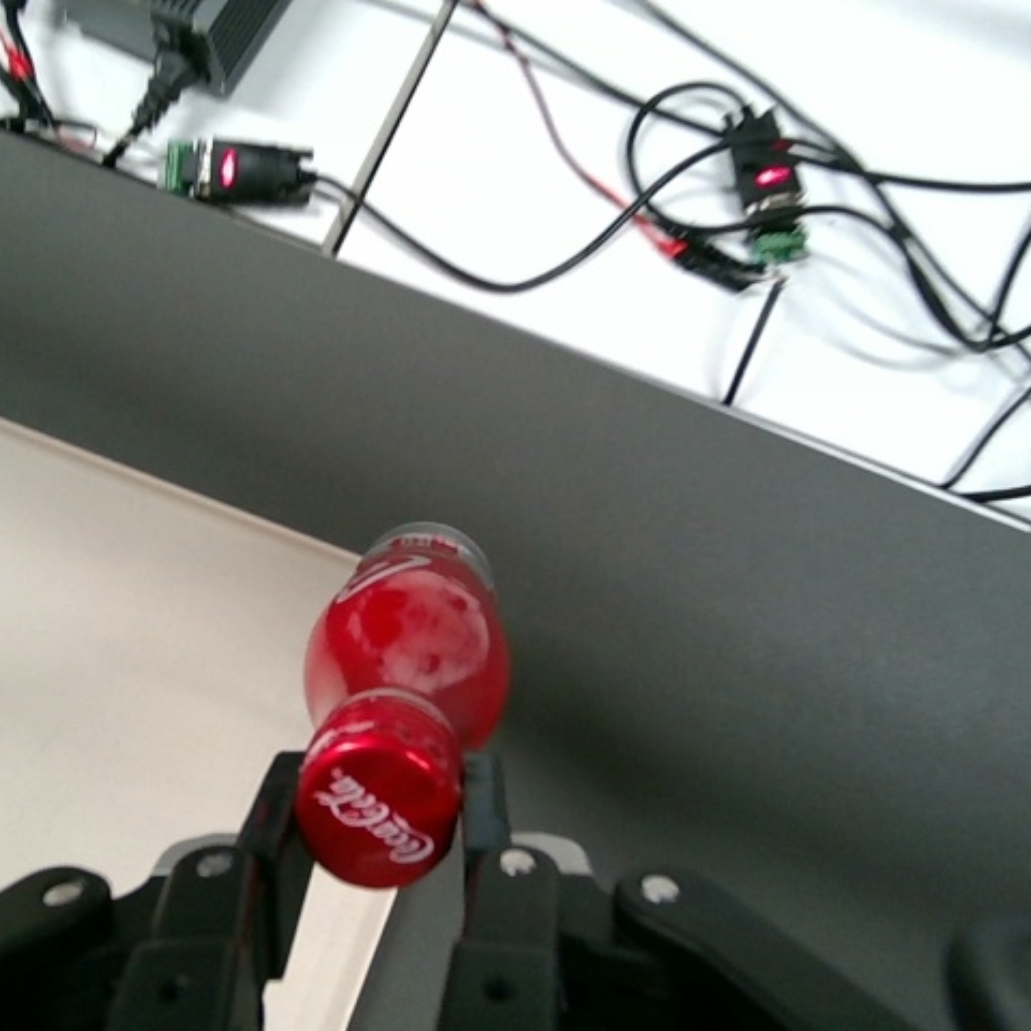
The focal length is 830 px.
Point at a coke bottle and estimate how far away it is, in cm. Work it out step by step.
Position in the image: (439, 677)
Opposite edges: (307, 698), (498, 710)
Size in the image = √((498 − 307)² + (710 − 698)²) = 191 px
Actual size ≈ 4.2 cm
Distance = focal length × actual size / size in the image = 830 × 4.2 / 191 = 18.3 cm
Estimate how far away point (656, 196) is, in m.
0.473
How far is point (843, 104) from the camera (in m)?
0.481
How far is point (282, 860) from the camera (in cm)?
12.2
